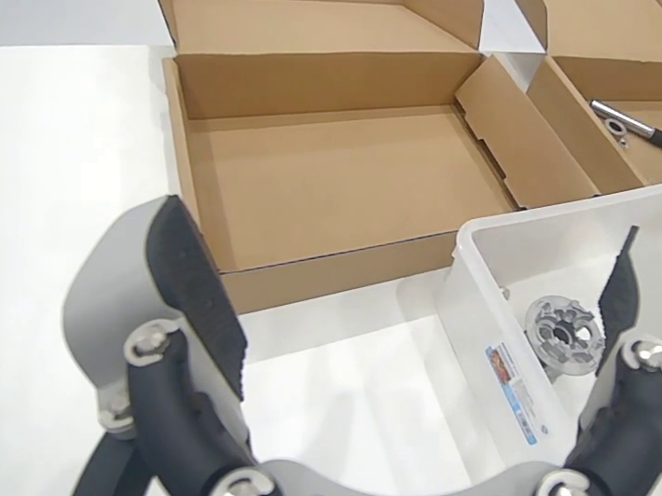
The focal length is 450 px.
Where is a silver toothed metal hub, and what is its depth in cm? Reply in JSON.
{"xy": [562, 332], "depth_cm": 32.7}
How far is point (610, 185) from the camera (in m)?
0.448
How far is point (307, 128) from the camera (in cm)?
46.1
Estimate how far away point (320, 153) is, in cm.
44.4
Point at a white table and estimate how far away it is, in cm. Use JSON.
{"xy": [13, 201], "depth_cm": 34.4}
